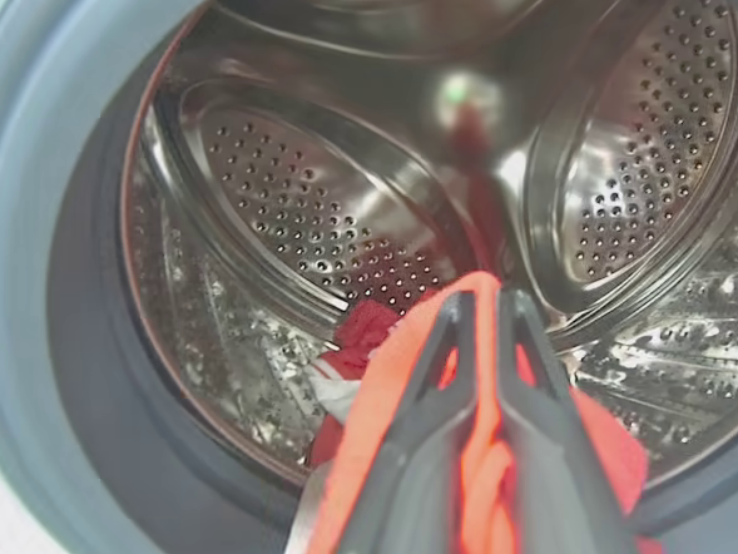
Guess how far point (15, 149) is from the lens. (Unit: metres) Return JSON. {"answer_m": 0.179}
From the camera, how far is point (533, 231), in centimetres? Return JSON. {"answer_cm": 58.4}
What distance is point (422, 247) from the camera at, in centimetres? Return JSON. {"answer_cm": 60.6}
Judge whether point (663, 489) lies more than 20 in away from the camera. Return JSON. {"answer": false}
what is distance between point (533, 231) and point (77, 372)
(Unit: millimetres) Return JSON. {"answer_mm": 442}
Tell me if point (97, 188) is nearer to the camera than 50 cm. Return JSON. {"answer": true}
